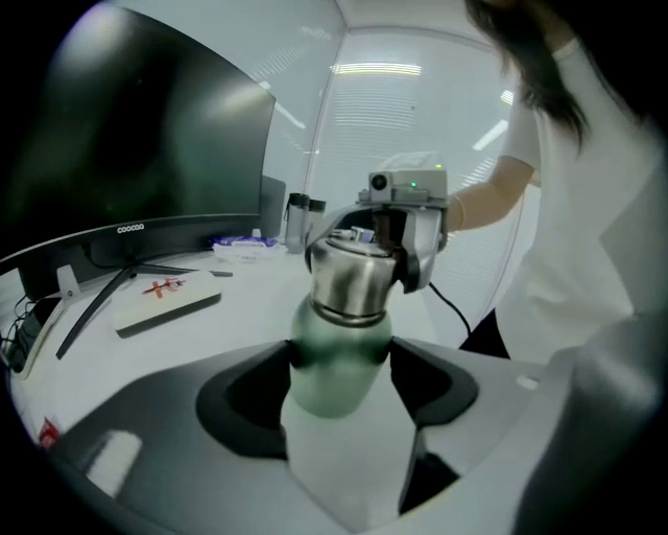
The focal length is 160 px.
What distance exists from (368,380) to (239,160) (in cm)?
45.4

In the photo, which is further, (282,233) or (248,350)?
(282,233)

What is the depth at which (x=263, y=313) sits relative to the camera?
21.2 cm

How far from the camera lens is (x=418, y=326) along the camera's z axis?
9.19 inches

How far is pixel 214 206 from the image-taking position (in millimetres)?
270

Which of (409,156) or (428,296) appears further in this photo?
(428,296)

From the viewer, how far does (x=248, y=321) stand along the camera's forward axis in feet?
0.626

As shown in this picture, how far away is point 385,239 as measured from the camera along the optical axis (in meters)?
0.167

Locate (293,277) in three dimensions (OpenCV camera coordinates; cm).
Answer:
(-9.7, 3.0, 34.8)

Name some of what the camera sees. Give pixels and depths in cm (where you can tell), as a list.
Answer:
- black monitor [124,136]
- pale green metal bottle [336,355]: 8.9 cm

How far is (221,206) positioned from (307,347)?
1.157 feet

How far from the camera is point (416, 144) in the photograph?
60.6 cm

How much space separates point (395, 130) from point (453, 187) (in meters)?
0.405

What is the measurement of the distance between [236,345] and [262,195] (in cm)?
52.2

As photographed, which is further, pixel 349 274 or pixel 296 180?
pixel 296 180

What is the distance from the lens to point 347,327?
8.8 centimetres

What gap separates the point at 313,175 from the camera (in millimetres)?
812

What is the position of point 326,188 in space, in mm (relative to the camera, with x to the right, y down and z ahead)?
(-58, -415, 809)
